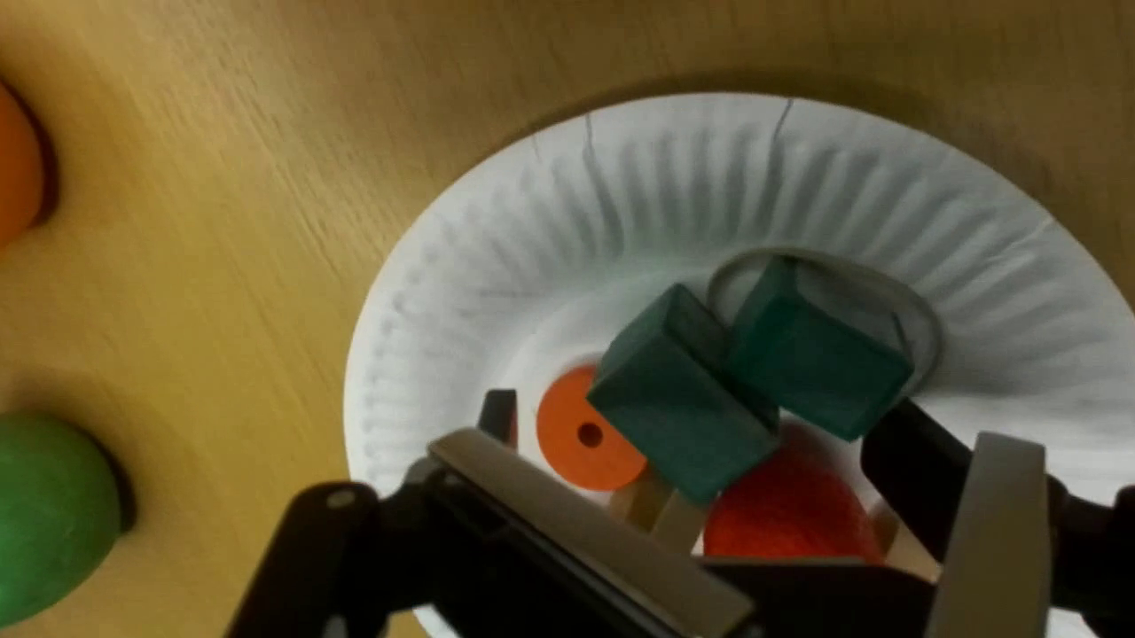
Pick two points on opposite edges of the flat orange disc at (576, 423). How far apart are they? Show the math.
Real span ≈ 3.8 cm
Edge pixels: (554, 382), (612, 491)
Span in the image = √((612 − 554)² + (491 − 382)²) = 123 px
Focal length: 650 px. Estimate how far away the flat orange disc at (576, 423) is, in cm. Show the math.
Depth = focal length × real span ÷ span in the image = 650 × 3.8 ÷ 123 = 20.1 cm
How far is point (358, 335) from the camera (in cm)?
20.6
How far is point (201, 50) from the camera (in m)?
0.198
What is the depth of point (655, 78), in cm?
16.5
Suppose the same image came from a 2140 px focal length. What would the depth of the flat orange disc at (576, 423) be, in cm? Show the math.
Depth = focal length × real span ÷ span in the image = 2140 × 3.8 ÷ 123 = 66.1 cm
